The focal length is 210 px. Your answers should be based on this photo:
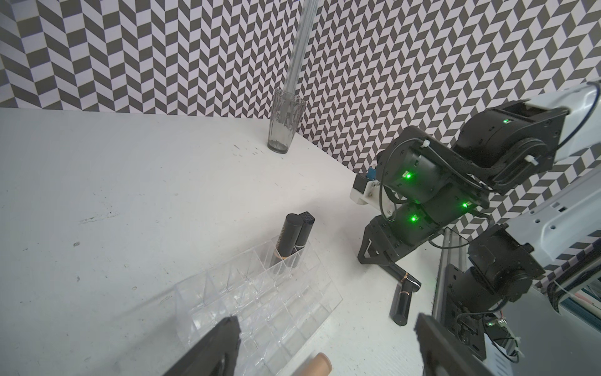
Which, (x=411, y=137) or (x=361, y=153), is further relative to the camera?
(x=361, y=153)

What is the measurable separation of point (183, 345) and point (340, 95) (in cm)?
72.5

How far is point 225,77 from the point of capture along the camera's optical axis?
598 mm

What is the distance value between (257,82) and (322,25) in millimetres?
276

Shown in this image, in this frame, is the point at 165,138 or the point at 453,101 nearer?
the point at 165,138

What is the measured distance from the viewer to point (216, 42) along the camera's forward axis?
1.755 ft

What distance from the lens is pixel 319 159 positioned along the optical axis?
0.689 metres

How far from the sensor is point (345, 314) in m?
0.291

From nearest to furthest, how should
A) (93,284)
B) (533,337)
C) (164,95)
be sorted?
(93,284) < (533,337) < (164,95)

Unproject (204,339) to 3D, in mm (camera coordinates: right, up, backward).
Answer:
(-40, -46, -75)

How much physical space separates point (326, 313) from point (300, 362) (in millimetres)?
68

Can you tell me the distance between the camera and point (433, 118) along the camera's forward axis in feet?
1.957

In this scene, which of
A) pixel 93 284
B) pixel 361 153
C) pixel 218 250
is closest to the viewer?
pixel 93 284

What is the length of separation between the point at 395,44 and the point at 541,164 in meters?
0.535

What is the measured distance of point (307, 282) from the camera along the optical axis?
305 millimetres

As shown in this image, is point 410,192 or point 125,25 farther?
point 125,25

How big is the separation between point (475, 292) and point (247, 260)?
1.196ft

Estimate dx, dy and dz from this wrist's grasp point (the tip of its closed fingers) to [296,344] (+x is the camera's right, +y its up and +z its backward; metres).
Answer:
(-0.025, -0.102, -0.143)

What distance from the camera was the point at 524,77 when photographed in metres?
0.480

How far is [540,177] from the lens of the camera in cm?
50.9

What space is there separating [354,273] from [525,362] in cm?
31.3

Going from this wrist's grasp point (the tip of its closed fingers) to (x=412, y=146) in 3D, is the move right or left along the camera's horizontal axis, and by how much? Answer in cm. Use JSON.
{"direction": "right", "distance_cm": 10.5}

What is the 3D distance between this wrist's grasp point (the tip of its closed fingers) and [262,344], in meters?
0.170

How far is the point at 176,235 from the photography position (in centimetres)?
28.4

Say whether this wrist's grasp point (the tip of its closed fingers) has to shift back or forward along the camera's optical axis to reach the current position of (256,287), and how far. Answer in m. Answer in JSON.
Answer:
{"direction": "forward", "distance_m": 0.165}

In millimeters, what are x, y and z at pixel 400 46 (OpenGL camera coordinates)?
(233, 404, -588)

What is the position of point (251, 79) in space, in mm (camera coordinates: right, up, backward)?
(-209, 360, -665)
